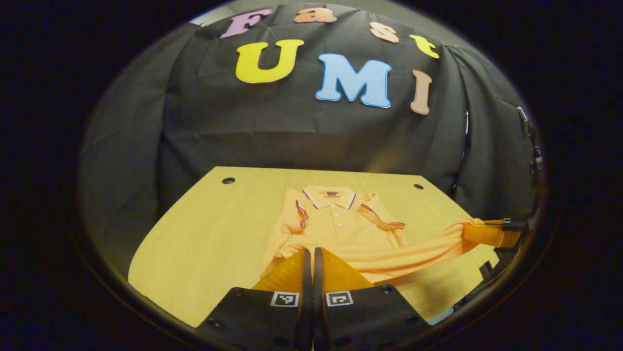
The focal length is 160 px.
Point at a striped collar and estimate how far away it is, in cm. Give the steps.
Position in the image: (314, 191)
Edges: (306, 196), (354, 199)
Size in the image = √((354 - 306)² + (199 - 196)²) = 48 px
True size ≈ 16.6 cm
Distance = focal length · true size / size in the image = 160 · 16.6 / 48 = 55.3 cm
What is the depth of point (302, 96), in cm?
63.9
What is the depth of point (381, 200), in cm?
53.2
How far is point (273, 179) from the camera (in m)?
0.64
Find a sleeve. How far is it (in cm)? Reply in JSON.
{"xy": [373, 210], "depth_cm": 44.5}
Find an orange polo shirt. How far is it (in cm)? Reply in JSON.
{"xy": [336, 220], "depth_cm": 42.3}
